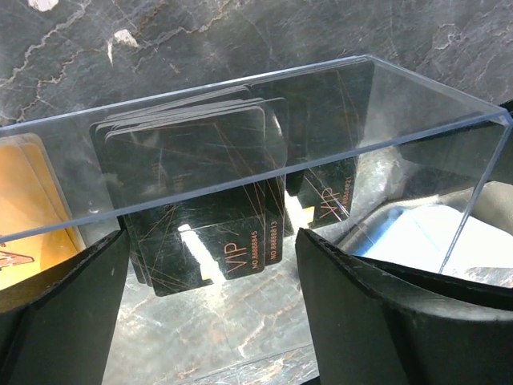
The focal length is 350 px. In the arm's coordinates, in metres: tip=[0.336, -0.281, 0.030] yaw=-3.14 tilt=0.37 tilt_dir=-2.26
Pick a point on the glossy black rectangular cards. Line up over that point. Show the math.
Glossy black rectangular cards: at (208, 241)
Where the gripper would land: (211, 236)
Gap right in the image ≈ -0.002 m
Gap up in the image ≈ -0.001 m
Image right, in the arm's axes = (cos(yaw), sin(yaw)) = (cos(-3.14), sin(-3.14)) = (-1.000, -0.002)
Image up, in the arm's axes = (-sin(yaw), cos(yaw)) = (0.002, -1.000)
Move = gap right × image right + gap up × image up = -0.002 × (-1.000, -0.002) + (-0.001) × (0.002, -1.000) = (0.002, 0.001) m
New position = tip + move = (0.336, -0.281) + (0.002, 0.001) = (0.338, -0.280) m
Distance to move = √(0.002² + 0.001²) = 0.002 m
Already lined up (within 0.02 m)? 0.002 < 0.02, so yes
